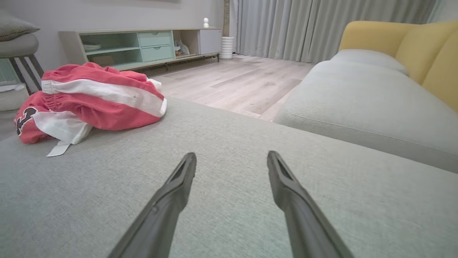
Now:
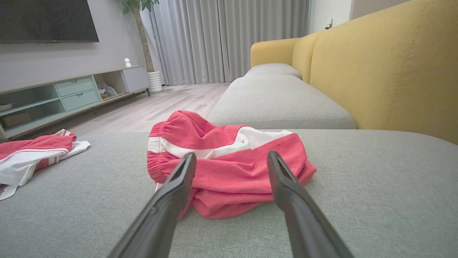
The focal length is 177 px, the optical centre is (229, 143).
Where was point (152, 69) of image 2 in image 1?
[227, 34]
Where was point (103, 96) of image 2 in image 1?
[177, 54]
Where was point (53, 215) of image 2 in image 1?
[89, 205]
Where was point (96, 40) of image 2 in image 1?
out of view
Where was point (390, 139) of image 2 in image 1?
out of view
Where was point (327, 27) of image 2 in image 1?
out of view
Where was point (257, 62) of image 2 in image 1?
[349, 45]
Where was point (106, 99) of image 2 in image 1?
[179, 57]
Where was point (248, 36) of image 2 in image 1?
[346, 12]
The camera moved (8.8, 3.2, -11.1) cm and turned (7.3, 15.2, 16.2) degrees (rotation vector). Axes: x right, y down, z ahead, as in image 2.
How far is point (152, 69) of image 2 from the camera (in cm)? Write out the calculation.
Match in image 1: (227, 34)
Lens distortion: small
Without the rotation = (227, 34) rotated by (-7.3, -15.2, -16.2) degrees = (153, 69)
Parallax in x = 153 - 152 = 1 px, too small to triangulate
Depth by eye ≈ 326.2 cm
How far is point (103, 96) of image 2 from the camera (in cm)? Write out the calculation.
Match in image 1: (177, 54)
Lens distortion: small
Without the rotation = (177, 54) rotated by (-7.3, -15.2, -16.2) degrees = (102, 96)
Parallax in x = 102 - 103 = -1 px, too small to triangulate
Depth by eye ≈ 231.5 cm
